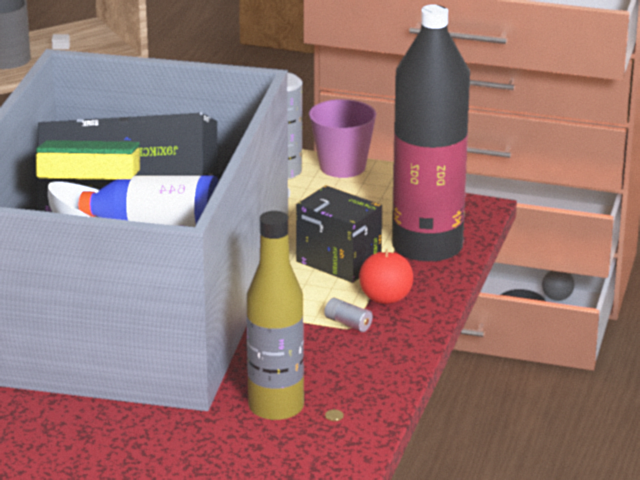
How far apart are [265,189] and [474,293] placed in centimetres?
28.2

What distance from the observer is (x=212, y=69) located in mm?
2420

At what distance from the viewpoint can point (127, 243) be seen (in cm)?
209.7

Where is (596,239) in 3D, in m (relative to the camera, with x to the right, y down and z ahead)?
(0.495, -0.001, 3.630)

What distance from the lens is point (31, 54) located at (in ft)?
12.191

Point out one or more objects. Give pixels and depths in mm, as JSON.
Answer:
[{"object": "box", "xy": [337, 232], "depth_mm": 2393}]

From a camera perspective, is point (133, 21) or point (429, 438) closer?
point (429, 438)

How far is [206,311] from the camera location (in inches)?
83.70

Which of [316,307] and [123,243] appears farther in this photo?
[316,307]

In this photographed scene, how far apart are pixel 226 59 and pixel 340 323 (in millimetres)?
2557

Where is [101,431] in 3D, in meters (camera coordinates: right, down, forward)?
(-0.232, 0.203, 2.152)

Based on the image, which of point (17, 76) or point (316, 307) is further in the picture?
point (17, 76)

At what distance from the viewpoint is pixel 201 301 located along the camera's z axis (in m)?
2.114

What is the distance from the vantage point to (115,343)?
7.097ft

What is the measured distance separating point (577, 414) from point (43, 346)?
1.560 m

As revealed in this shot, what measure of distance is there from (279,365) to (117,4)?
5.724ft

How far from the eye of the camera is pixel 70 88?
97.36 inches

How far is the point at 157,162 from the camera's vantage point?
235.9 cm
